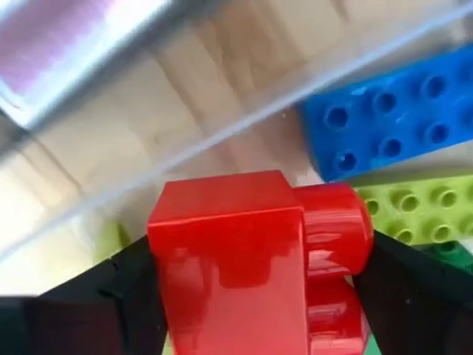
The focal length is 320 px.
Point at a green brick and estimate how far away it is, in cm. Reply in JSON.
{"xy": [430, 207], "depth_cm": 13.2}
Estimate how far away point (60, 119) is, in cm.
12.9
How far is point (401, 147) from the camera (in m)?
0.124
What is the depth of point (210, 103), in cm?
12.8
